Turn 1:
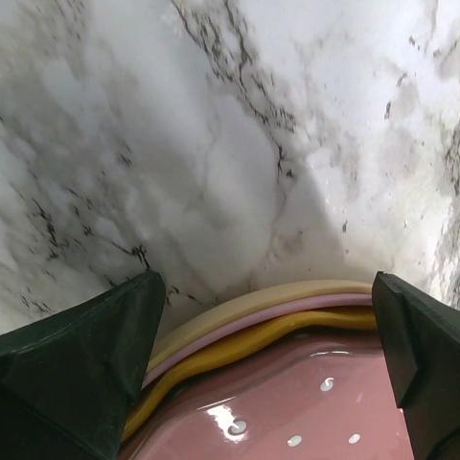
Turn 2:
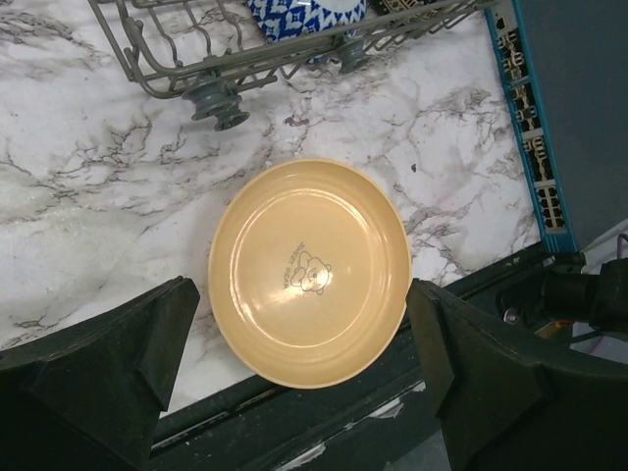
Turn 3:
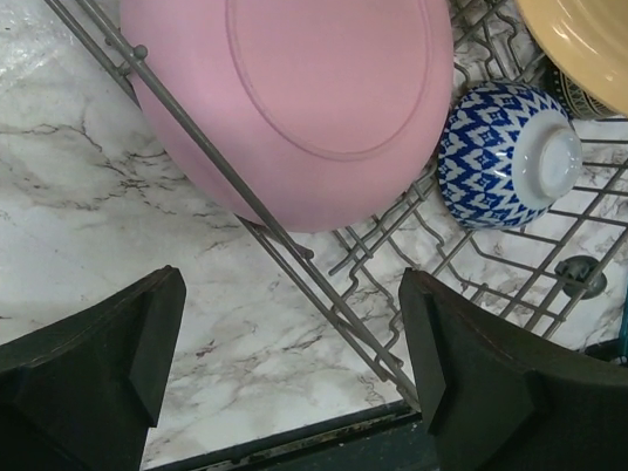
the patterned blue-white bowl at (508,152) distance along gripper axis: 5.8 inches
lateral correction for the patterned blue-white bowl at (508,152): Right
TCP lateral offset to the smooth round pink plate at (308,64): 0.2 inches right
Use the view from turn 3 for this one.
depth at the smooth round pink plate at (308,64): 8.6 inches
